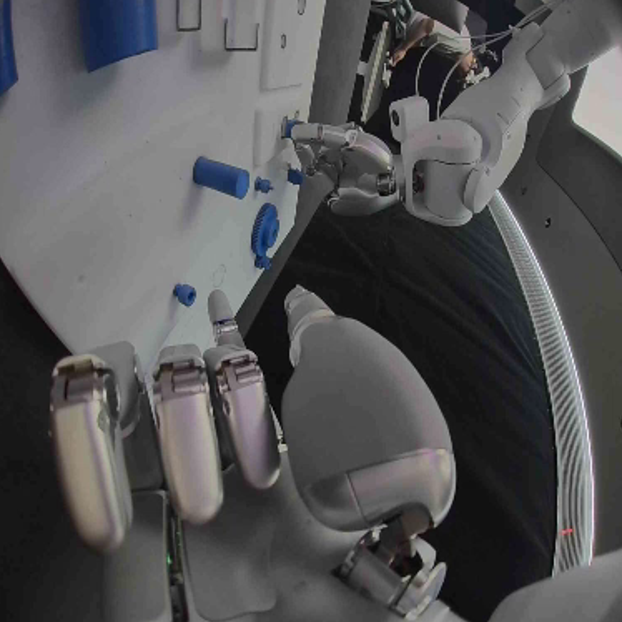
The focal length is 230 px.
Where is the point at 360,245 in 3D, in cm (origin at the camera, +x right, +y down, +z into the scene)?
(25.3, -27.0, 112.6)

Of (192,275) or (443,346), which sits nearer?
(192,275)

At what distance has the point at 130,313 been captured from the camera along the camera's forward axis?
11.0 centimetres

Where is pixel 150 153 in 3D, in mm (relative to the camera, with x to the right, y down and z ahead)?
(-85, -71, 91)

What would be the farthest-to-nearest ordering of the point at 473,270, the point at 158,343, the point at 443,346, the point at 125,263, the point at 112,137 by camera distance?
the point at 473,270
the point at 443,346
the point at 158,343
the point at 125,263
the point at 112,137

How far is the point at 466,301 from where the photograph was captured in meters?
1.182

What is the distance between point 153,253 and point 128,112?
71 mm

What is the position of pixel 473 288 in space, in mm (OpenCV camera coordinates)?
(1089, -130, 1294)

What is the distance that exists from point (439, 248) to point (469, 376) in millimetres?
812

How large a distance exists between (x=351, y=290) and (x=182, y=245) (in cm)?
83.7

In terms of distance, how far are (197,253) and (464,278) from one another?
1627 millimetres

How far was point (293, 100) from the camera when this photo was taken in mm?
245

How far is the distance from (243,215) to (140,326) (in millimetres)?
152

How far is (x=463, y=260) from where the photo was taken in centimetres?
146.5

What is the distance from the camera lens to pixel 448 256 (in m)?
1.394

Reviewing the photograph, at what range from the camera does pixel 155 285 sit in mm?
128

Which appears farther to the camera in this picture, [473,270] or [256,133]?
[473,270]

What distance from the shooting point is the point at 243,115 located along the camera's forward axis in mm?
166

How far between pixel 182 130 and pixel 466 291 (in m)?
1.554

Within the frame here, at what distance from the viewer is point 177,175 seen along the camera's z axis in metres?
0.117

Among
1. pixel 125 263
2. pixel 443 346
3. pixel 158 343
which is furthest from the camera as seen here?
pixel 443 346

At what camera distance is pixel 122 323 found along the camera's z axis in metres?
0.105

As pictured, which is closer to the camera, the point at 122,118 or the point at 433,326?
the point at 122,118
